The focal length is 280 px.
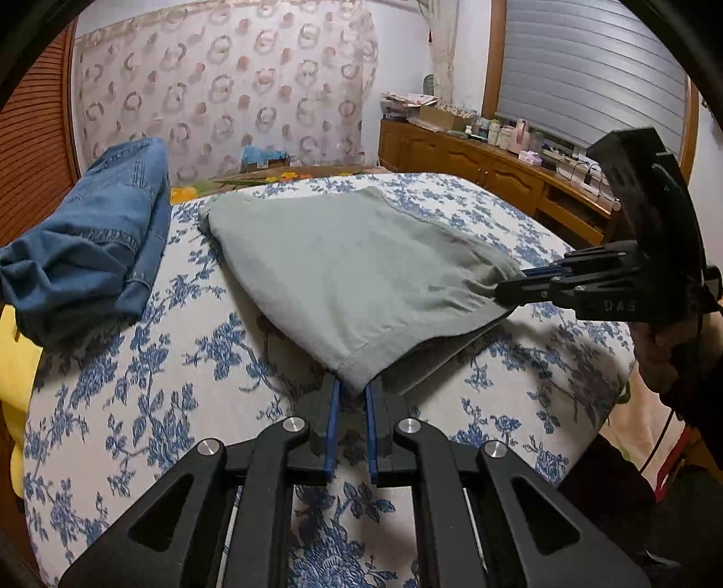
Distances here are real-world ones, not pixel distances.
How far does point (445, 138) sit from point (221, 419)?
6.095ft

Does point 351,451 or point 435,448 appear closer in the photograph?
point 435,448

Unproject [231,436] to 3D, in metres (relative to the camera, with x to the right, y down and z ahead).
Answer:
(-0.062, 0.066, 0.120)

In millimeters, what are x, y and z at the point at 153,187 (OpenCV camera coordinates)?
(-200, -116, 207)

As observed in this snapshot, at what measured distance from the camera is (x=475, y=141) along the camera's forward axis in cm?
142.4

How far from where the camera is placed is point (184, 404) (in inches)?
5.07

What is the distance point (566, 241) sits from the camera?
3.528 ft

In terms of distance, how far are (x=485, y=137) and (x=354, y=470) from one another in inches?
79.52

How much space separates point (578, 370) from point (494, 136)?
1869 mm

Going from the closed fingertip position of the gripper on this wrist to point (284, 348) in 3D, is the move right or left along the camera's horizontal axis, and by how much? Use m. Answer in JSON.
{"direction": "left", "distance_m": 0.042}

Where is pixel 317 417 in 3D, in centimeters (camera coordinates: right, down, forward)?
(-1.2, 3.5, 8.2)

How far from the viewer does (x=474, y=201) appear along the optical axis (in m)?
0.41

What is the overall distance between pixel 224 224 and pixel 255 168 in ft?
5.62

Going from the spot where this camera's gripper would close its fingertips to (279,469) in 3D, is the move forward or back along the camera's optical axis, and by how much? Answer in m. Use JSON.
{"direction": "back", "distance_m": 0.073}

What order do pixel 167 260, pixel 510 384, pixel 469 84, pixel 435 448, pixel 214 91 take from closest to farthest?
1. pixel 435 448
2. pixel 510 384
3. pixel 167 260
4. pixel 214 91
5. pixel 469 84

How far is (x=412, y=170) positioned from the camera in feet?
6.08

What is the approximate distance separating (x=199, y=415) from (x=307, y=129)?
2129mm

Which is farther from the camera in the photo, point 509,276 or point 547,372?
point 509,276

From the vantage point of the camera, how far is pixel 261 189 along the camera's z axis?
0.36 m

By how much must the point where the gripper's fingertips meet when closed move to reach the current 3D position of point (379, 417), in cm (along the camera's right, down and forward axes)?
(0.8, 0.1, -4.8)

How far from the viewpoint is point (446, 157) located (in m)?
1.53

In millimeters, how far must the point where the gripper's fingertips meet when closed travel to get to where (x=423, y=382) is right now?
48

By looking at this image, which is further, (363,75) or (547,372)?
(363,75)

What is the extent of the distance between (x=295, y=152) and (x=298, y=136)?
5.15 inches

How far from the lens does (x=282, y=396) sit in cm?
14.1

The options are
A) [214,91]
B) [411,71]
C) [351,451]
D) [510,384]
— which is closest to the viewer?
[351,451]

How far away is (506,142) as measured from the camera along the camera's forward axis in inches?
53.22
